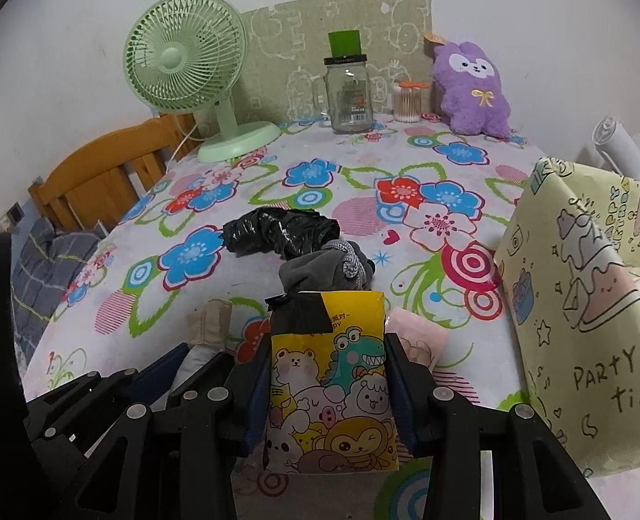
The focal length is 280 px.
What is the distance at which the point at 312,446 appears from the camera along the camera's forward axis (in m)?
0.081

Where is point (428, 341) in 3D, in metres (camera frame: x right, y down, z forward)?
(0.061, 0.046, 0.146)

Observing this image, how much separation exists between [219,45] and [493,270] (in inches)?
17.23

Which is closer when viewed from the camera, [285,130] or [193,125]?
[285,130]

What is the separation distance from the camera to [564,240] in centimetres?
8.9

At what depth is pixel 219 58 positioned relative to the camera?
31.3cm

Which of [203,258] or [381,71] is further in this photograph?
[381,71]

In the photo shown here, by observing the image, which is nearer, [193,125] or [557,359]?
[557,359]

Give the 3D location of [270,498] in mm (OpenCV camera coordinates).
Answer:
(-27, 122, 104)

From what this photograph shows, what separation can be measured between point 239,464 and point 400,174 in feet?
1.061

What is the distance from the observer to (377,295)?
0.105m

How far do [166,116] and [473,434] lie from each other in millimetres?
735

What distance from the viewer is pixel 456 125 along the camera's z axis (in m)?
0.400

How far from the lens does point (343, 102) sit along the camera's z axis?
0.406 m

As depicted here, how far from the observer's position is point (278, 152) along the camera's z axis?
0.431 meters

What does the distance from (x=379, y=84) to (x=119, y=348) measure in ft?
2.026

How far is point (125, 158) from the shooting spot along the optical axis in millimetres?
615

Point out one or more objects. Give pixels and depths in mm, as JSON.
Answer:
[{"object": "yellow cartoon-print bag", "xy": [332, 385], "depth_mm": 90}]
